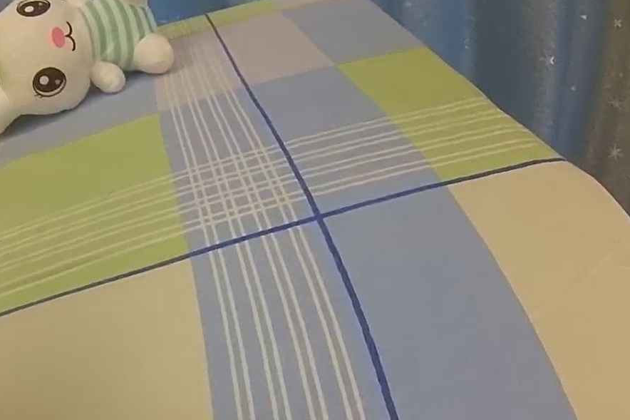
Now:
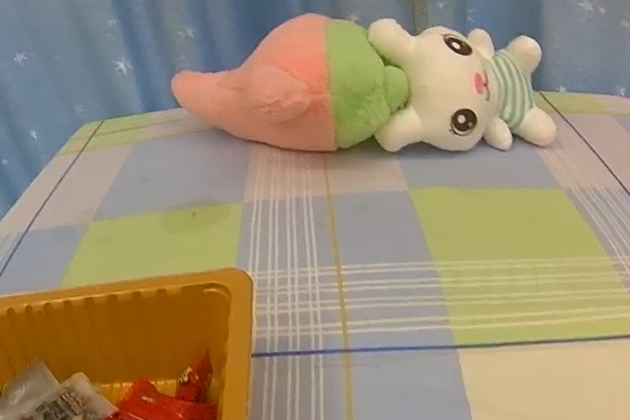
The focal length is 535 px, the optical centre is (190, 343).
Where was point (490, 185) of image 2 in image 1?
[75, 136]
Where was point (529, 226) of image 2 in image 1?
[91, 169]
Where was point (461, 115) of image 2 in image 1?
[43, 77]
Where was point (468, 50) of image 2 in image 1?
[45, 7]
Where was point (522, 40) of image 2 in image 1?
out of view
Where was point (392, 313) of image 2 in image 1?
out of view
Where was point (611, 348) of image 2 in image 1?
[126, 285]
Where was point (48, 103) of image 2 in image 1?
out of view
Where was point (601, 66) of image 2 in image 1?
out of view
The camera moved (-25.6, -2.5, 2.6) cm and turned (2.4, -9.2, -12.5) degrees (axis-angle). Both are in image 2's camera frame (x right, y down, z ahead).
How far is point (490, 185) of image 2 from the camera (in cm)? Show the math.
In image 1: (75, 136)
Lens distortion: too large to triangulate
Depth by eye ≈ 40.4 cm
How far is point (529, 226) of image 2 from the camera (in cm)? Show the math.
In image 1: (91, 169)
Lens distortion: too large to triangulate
Depth by eye ≈ 35.8 cm
